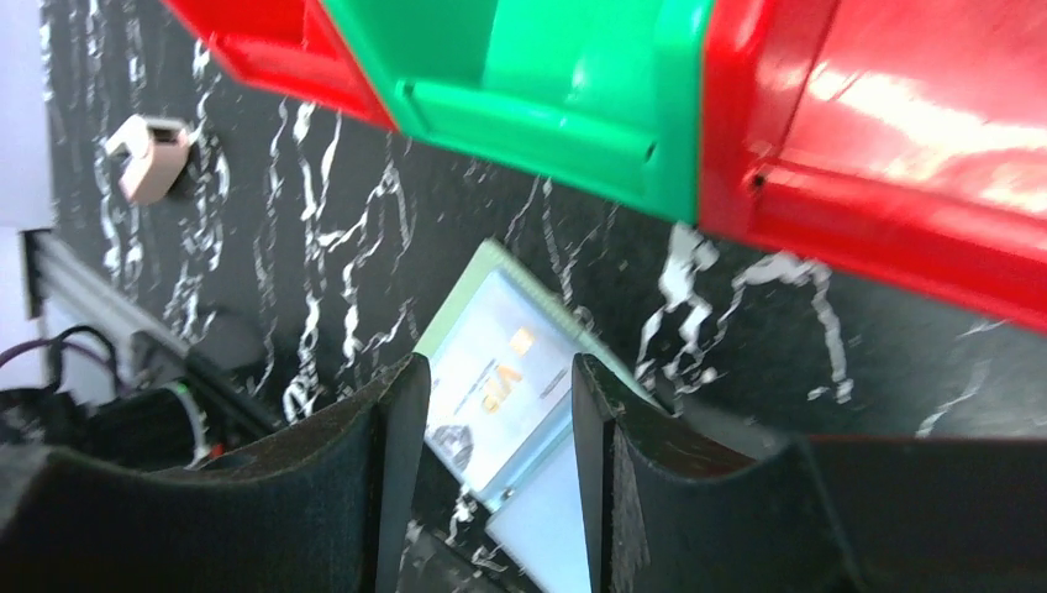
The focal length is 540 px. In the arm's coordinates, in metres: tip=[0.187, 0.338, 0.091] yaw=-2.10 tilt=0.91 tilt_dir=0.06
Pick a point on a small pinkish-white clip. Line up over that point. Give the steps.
Small pinkish-white clip: pixel (151, 138)
Where the gripper would land: (612, 321)
Error right in the image: about -0.301 m
Error up in the image: about 0.091 m
Image right, in the arm's axes = (cos(yaw), sin(yaw)) = (cos(-2.10), sin(-2.10)) = (-0.505, -0.863)
Image up, in the arm's axes = (-sin(yaw), cos(yaw)) = (0.863, -0.505)
Move = error right * image right + error up * image up = -0.301 * (-0.505, -0.863) + 0.091 * (0.863, -0.505) = (0.231, 0.214) m
New position = tip + move = (0.187, 0.338) + (0.231, 0.214) = (0.418, 0.552) m
Distance to move = sqrt(0.231^2 + 0.214^2) = 0.315 m
Lined up to begin with (within 0.02 m)? 0.315 >= 0.02, so no
